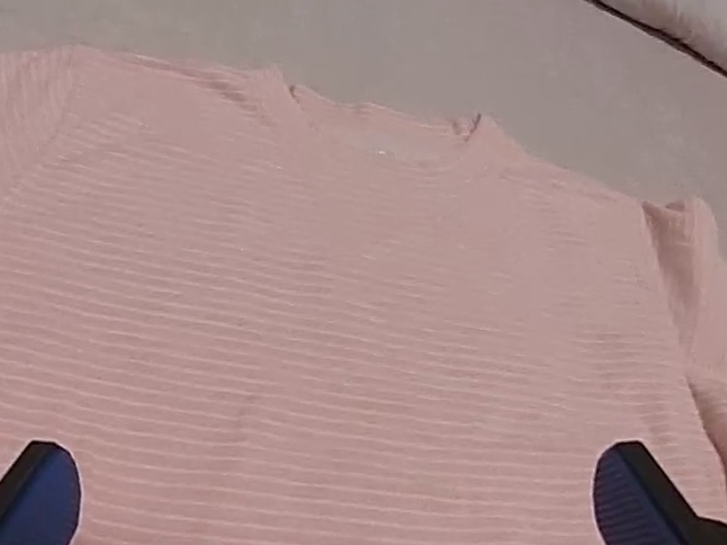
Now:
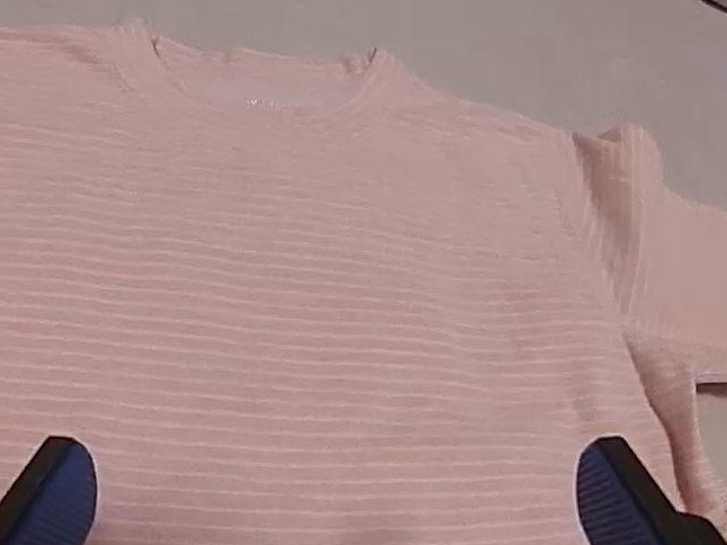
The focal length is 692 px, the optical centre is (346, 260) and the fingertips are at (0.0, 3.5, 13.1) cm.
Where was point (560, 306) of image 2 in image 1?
[637, 346]
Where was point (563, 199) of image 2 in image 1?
[636, 257]
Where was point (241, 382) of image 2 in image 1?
[387, 388]
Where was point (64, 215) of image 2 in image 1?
[226, 232]
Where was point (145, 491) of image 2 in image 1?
[309, 473]
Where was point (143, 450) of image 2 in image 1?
[307, 439]
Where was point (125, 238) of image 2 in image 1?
[282, 257]
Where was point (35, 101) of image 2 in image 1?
[190, 128]
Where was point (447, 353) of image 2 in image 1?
[549, 378]
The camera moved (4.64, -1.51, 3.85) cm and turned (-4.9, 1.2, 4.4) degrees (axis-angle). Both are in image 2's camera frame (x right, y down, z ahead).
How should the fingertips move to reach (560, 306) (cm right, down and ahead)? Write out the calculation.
Match in image 1: (637, 346)
Lens distortion: too large to triangulate
Depth ≈ 27.9 cm
Right of the camera ≈ 8.9 cm
Down from the camera ≈ 1.9 cm
From the fingertips = (right, down, depth) - fingertips = (8.9, 1.9, 27.9) - (0.0, 3.5, 13.1) = (8.9, -1.6, 14.8) cm
Between the fingers? no
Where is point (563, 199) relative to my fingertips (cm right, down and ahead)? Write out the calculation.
Match in image 1: (636, 257)
Lens distortion: too large to triangulate
Depth ≈ 32.7 cm
Right of the camera ≈ 10.6 cm
Down from the camera ≈ -3.0 cm
From the fingertips = (right, down, depth) - fingertips = (10.6, -3.0, 32.7) - (0.0, 3.5, 13.1) = (10.6, -6.5, 19.6) cm
Between the fingers? no
